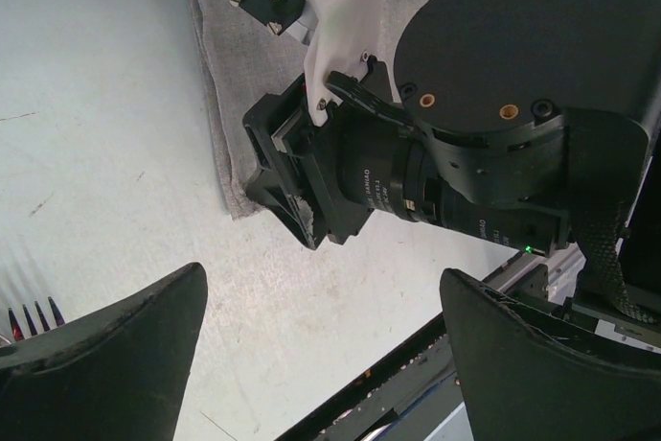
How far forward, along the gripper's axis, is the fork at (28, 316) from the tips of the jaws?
approximately 33 mm

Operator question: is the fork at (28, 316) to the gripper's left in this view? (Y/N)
Y

